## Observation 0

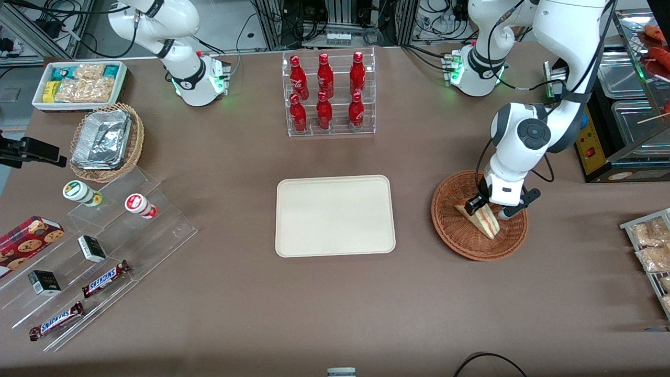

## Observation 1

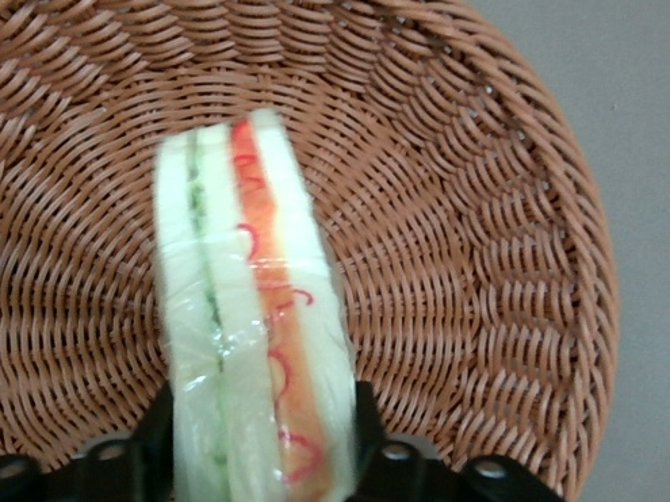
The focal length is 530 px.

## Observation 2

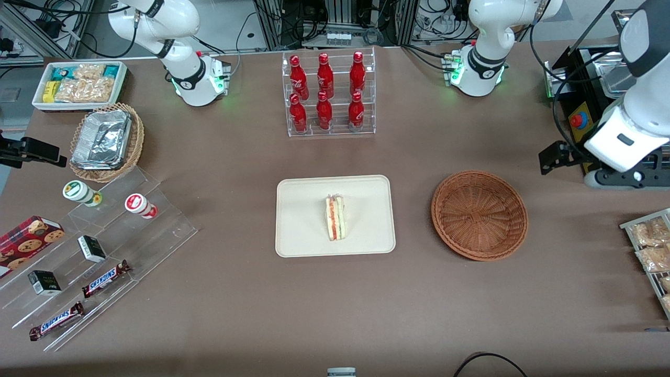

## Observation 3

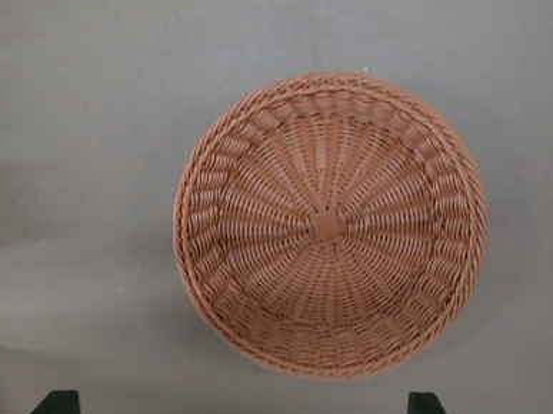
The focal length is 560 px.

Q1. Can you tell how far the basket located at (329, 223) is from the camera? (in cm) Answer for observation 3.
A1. 55.7 centimetres.

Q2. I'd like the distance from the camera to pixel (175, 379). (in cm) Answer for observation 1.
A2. 13.7 centimetres.

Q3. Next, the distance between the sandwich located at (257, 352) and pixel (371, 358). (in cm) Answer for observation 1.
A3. 10.4 centimetres.

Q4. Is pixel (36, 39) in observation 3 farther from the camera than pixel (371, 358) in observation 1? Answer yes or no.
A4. Yes.

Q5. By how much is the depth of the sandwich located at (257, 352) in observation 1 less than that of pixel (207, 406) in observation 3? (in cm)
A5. 46.9 centimetres.

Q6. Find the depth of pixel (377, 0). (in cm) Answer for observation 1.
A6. 18.3 centimetres.

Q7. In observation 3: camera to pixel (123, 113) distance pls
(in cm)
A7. 56.3 centimetres.

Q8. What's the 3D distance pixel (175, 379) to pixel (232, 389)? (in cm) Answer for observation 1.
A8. 1.6 centimetres.

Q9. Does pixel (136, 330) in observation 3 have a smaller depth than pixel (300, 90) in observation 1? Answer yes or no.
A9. No.

